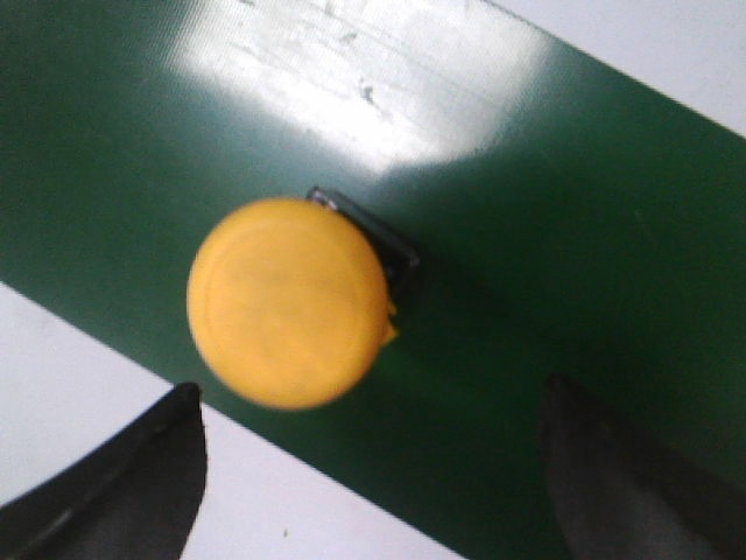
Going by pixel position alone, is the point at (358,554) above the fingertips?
No.
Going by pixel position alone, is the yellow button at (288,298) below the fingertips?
No.
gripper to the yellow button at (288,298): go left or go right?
My answer: left.
